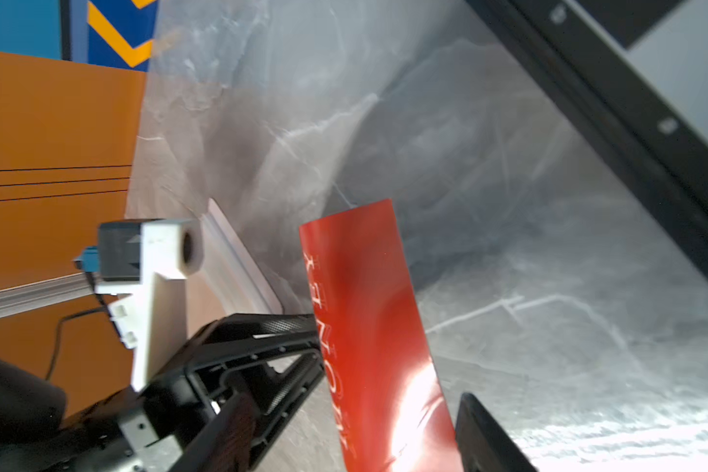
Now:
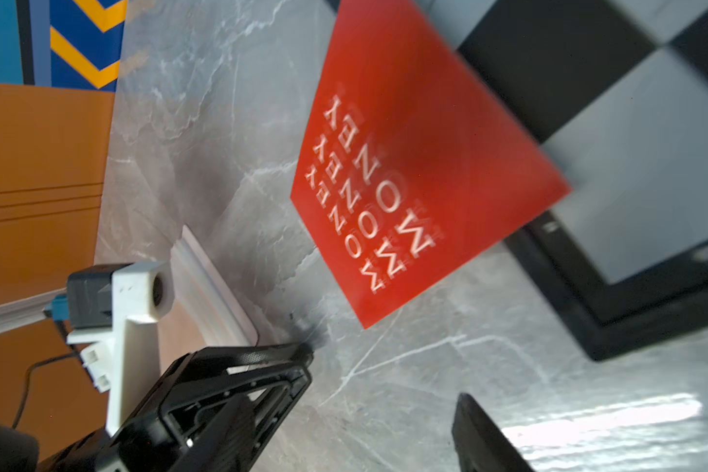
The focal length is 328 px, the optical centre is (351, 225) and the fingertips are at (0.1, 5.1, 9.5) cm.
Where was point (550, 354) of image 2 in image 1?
[630, 312]
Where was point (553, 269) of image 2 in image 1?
[671, 180]
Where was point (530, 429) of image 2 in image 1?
[598, 404]
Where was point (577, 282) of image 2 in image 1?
[705, 194]
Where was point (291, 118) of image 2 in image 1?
[329, 72]
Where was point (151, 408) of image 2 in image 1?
[177, 366]
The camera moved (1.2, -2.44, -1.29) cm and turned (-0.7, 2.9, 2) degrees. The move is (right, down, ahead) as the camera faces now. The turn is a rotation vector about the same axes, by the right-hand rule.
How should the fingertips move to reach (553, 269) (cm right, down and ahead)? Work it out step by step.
Same point in image 1: (671, 180)
Lens distortion: small
Without the rotation = (671, 180) rotated by (0.7, -2.9, -2) degrees = (639, 168)
Parallax in y = 168 - 269 = -101 px
Pixels from centre = 168 - 225 = -57 px
Depth = (focal length * move down - pixels from centre * move ahead) / parallax = (328 * (-2.44) - (-57) * (-1.29)) / (-101) = (-800.32 - 73.53) / (-101) = -873.85 / (-101) = 8.7 cm
Right of the camera = (x - centre x) * depth / focal length = (553 - 351) * 8.7 / 328 = 5.4 cm
Down from the camera = (y - centre y) * depth / focal length = (269 - 225) * 8.7 / 328 = 1.2 cm
Offset = (right, down, depth) - fingertips = (5.4, 1.2, 8.7) - (0.1, 5.1, 9.5) = (5.3, -3.9, -0.8) cm
Is that point where the fingertips would close? no
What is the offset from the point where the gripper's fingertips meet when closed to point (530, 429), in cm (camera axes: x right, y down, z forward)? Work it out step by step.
Same point in image 1: (598, 404)
Lens distortion: small
Without the rotation = (598, 404) rotated by (0.7, -2.9, -2) degrees = (577, 384)
Parallax in x = 577 - 530 = 47 px
Pixels from centre = 577 - 351 = 226 px
Depth = (focal length * move right - pixels from centre * move ahead) / parallax = (328 * 1.2 - 226 * (-1.29)) / 47 = (393.6 - (-291.54)) / 47 = 685.14 / 47 = 14.6 cm
Right of the camera: about 8.0 cm
Down from the camera: about 8.5 cm
Offset = (right, down, depth) - fingertips = (8.0, 8.5, 14.6) - (0.1, 5.1, 9.5) = (7.9, 3.4, 5.1) cm
Is that point where the fingertips would close? no
